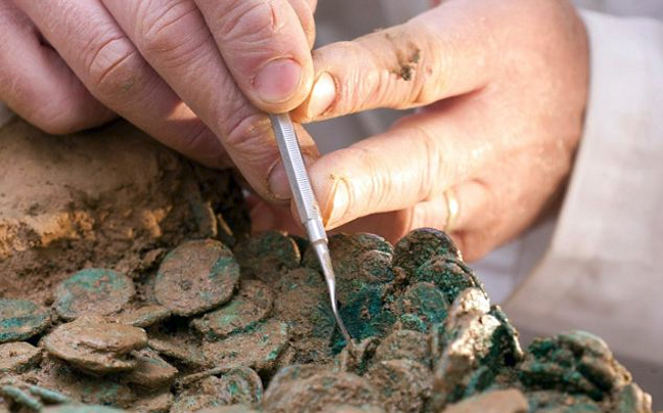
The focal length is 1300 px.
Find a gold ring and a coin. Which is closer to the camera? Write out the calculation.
Gold ring: at (450, 209), depth ≈ 53.3 cm
Coin: at (96, 345), depth ≈ 35.6 cm
Compare the depths: 35.6 < 53.3
Closer: coin
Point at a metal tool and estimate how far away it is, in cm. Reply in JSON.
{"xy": [306, 205], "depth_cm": 41.1}
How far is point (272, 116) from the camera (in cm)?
41.4
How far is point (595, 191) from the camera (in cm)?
54.9
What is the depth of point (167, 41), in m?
0.42
